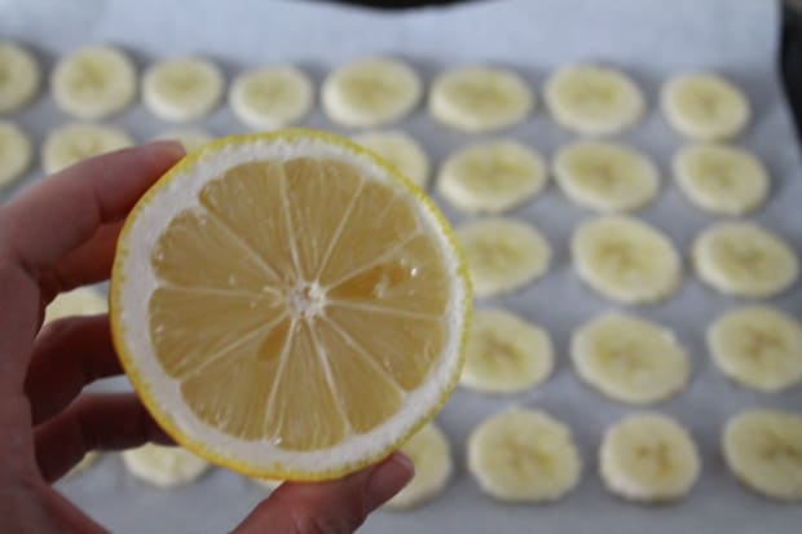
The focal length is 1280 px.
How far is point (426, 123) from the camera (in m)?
0.399
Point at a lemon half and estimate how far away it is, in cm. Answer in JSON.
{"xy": [289, 305], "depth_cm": 21.4}
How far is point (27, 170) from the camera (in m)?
0.382
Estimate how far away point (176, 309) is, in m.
0.213
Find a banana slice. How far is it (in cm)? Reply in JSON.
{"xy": [630, 358], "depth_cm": 33.7}
